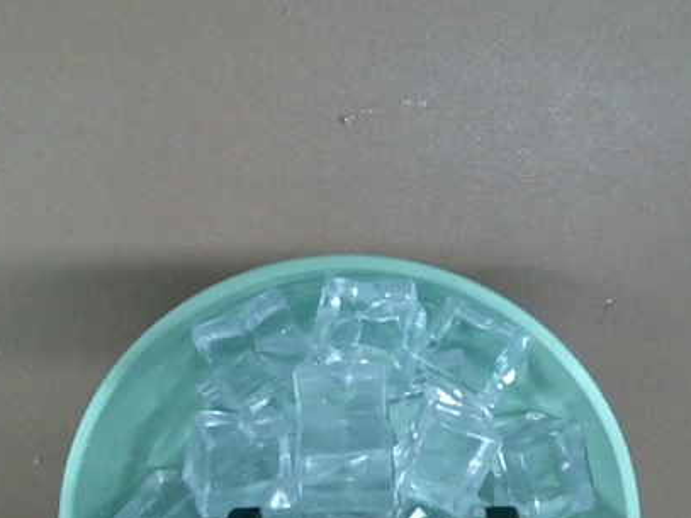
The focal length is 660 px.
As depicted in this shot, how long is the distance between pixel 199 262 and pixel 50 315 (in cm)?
4.8

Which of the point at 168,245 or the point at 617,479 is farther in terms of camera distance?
the point at 168,245

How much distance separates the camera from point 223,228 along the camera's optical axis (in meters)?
0.199

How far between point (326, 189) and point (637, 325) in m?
0.102

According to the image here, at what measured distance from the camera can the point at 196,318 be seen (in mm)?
152

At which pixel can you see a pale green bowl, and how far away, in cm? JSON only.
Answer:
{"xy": [90, 450], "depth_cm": 15.4}

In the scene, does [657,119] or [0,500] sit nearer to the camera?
[657,119]

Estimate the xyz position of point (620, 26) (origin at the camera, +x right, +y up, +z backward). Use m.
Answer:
(0.079, 0.067, -0.184)

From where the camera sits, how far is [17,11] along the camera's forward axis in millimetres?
199

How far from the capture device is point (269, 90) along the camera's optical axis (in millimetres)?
195

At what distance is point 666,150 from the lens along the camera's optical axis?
0.609 ft

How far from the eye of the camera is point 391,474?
0.159 metres

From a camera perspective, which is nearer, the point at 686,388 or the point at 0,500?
the point at 686,388

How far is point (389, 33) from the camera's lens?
19.0cm

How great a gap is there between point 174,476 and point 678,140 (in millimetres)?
168

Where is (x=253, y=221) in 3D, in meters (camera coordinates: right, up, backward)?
(-0.026, 0.011, -0.198)

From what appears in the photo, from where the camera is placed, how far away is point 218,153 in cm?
19.7

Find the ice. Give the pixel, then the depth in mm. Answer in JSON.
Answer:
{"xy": [345, 416], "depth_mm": 161}

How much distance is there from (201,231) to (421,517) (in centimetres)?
10.3
